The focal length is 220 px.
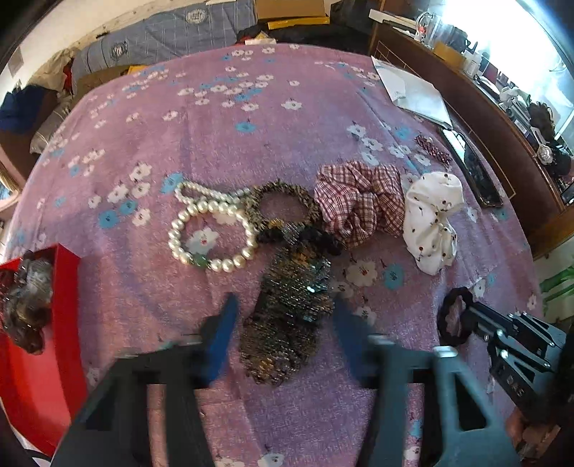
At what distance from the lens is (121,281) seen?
0.15 metres

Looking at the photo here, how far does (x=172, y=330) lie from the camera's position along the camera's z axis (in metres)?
0.14

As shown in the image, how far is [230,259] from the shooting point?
0.16m

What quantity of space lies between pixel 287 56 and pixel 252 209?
0.38 m

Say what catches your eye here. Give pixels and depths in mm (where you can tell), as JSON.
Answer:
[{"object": "plaid scrunchie", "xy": [358, 204], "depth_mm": 156}, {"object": "white dotted scrunchie", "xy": [434, 223], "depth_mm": 145}, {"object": "dark sequined hair comb", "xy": [287, 316], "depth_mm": 107}, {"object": "pearl bracelet", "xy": [212, 234]}, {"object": "brown beaded ring", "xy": [283, 200]}, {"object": "red box", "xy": [66, 305]}]

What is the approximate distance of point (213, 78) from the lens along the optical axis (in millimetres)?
283

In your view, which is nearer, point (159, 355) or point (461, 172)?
point (159, 355)

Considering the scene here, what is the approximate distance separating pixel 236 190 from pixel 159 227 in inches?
3.01

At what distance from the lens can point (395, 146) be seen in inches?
9.31

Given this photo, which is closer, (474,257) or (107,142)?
(474,257)

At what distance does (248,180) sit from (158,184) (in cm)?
9.3

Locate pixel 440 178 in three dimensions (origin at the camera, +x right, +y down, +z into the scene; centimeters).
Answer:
(12.9, -5.1, 14.6)

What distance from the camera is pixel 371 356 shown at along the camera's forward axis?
7.1 centimetres

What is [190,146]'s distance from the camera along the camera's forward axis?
0.690ft

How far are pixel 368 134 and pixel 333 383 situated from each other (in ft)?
0.88

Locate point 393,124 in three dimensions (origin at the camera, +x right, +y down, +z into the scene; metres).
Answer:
(0.155, -0.167, 0.259)

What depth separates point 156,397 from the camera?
113 mm

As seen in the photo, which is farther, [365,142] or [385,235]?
[365,142]
